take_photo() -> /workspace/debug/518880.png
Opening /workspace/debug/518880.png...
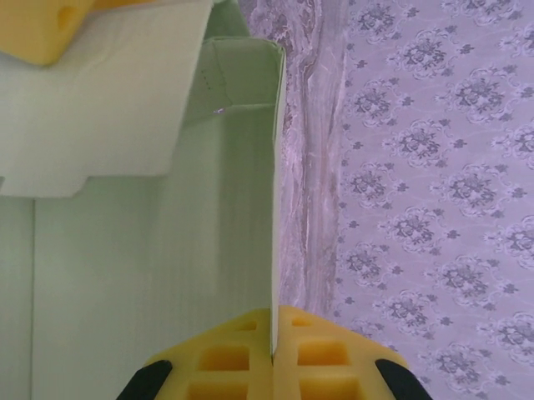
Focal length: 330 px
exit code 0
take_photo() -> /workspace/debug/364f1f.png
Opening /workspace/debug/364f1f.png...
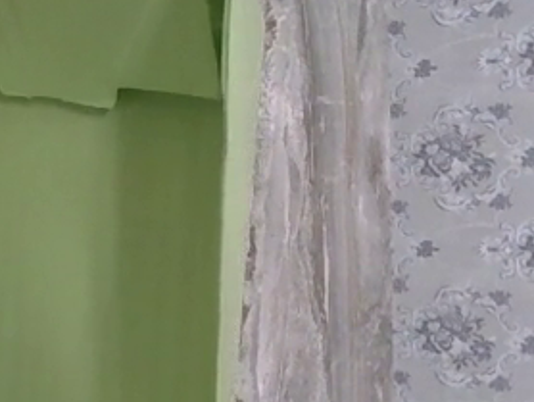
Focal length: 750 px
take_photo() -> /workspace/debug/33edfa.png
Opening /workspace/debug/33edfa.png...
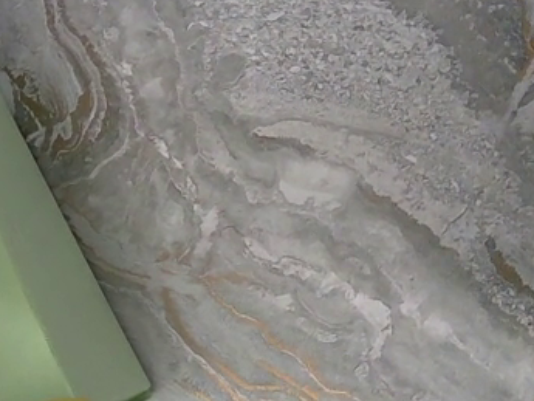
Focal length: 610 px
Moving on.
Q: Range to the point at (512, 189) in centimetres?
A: It's 16.9 cm away.
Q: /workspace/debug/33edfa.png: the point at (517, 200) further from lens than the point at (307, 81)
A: No
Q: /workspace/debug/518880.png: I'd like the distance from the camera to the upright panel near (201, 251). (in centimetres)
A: 11.2 cm or so.
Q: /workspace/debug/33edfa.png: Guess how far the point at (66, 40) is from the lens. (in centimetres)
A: It's roughly 23.1 cm from the lens.
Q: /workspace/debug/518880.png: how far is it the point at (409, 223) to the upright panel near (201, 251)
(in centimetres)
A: About 39.7 cm apart.
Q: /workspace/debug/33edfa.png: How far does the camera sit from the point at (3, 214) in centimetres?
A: About 19.0 cm.
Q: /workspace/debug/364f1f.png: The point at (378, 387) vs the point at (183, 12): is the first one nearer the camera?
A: No
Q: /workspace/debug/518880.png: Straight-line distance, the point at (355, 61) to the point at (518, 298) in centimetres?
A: It comes to 37.3 cm.
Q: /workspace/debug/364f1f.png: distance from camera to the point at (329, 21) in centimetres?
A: Around 38.8 cm.
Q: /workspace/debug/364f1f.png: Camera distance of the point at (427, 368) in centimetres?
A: Close to 50.7 cm.
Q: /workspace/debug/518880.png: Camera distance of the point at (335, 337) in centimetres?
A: I'd say 7.2 cm.
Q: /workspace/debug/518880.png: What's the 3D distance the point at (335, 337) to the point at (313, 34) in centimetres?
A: 35.4 cm or so.
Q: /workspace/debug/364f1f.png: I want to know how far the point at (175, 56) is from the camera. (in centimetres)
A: 11.3 cm from the camera.
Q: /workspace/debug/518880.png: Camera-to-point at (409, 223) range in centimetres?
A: Its depth is about 44.5 cm.
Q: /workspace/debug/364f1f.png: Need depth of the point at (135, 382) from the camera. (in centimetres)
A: It's 12.6 cm away.
